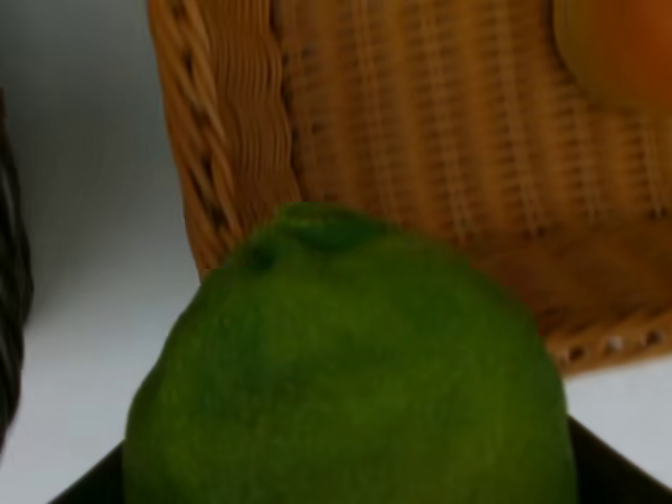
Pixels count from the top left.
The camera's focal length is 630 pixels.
<question>From the camera, how far is the spot at (383, 348), in centimetres? Answer in JSON.</question>
<answer>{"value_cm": 7.0}</answer>
<question>Which is closer: the spot at (422, 411), the spot at (41, 271)? Answer in JSON.</question>
<answer>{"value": "spot at (422, 411)"}</answer>
<question>depth of the spot at (452, 121)
Answer in centimetres. Answer in JSON.</question>
<answer>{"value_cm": 23.1}</answer>
<question>In the actual world, the spot at (452, 121) is how far from the spot at (34, 257), in centimetres? Answer in JSON.</question>
<answer>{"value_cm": 15.3}</answer>
<question>What's the z-distance of the spot at (627, 333) from the camera, in centimetres? Answer in JSON.</question>
<answer>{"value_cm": 18.4}</answer>
<question>What is the distance between the camera and the spot at (394, 177), in centimetres? Answer in JSON.</question>
<answer>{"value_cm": 23.0}</answer>
<question>Can you tell how far the spot at (34, 257) is from the camera, in centimetres? Answer in JSON.</question>
<answer>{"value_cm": 21.8}</answer>
